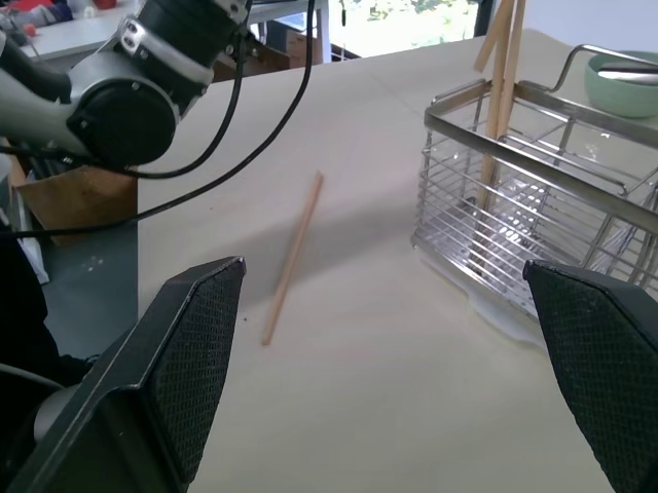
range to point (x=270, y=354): 0.297 m
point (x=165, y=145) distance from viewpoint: 0.275 m
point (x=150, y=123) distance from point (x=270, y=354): 0.179 m
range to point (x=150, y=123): 0.263 m
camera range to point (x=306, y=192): 0.445 m
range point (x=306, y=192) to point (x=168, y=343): 0.390 m
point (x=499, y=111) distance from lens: 0.305 m
